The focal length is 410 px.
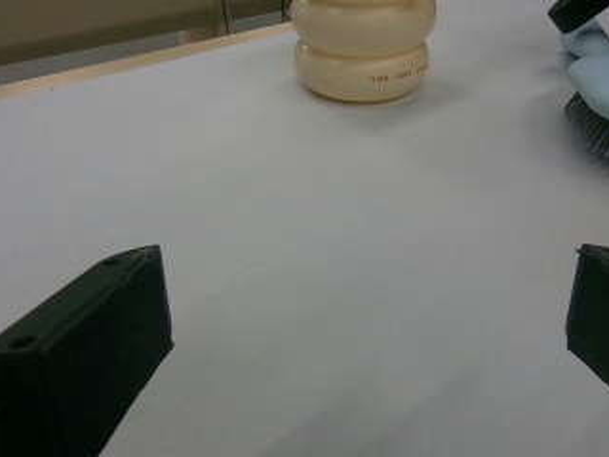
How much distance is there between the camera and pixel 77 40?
143.4cm

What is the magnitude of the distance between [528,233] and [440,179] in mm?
56

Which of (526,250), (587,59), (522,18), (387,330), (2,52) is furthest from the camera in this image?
(2,52)

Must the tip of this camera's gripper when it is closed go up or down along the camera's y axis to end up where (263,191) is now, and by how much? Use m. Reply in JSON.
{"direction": "up", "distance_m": 0.028}

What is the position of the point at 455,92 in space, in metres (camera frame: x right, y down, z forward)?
(0.118, -0.106, 0.314)

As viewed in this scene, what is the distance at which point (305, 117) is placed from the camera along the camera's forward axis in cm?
29.3

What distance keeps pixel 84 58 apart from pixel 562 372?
170.2cm

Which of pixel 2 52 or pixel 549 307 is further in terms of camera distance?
pixel 2 52

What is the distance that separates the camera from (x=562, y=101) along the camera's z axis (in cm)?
29.7

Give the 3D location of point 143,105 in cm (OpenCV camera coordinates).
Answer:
(-11.8, -9.1, 31.4)

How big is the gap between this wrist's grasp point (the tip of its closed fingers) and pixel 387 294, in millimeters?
66

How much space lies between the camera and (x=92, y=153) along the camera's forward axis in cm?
26.7

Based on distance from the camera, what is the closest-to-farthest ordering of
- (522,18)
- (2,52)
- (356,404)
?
(356,404), (522,18), (2,52)

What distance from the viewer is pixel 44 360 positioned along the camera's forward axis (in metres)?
0.059

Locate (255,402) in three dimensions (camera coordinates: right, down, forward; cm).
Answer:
(-1.6, 5.9, 14.1)

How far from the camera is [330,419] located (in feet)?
0.444

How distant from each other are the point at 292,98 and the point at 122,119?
0.122 meters

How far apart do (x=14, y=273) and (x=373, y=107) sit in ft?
0.772

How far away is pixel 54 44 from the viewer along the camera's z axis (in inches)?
55.44

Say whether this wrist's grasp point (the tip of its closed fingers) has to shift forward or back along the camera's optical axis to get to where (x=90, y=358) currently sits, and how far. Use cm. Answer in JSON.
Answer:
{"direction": "back", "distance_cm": 4.5}

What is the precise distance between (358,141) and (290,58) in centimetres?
16.1

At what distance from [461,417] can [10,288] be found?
189mm

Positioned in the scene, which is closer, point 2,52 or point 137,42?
point 2,52

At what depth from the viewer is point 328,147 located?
262mm

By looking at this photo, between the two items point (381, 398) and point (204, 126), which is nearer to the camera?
point (381, 398)

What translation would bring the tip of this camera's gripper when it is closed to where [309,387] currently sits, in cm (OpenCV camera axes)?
(-1.6, 4.8, 3.2)

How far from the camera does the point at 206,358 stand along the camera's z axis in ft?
0.509
